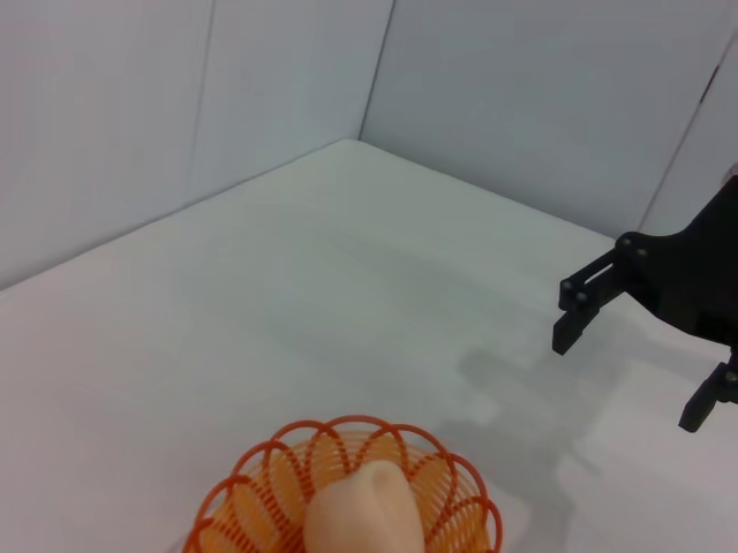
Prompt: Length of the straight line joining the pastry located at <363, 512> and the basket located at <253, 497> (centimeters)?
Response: 6.0 centimeters or so.

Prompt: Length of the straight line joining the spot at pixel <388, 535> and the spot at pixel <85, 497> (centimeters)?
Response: 16.1 centimeters or so.

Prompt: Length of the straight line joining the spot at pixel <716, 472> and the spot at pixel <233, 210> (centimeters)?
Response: 46.0 centimeters or so.

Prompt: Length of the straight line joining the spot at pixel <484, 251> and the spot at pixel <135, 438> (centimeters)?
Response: 44.5 centimeters or so.

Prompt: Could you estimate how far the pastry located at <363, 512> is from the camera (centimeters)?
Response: Depth: 30.2 centimeters.

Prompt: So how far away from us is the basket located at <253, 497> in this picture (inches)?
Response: Maybe 13.1 inches.

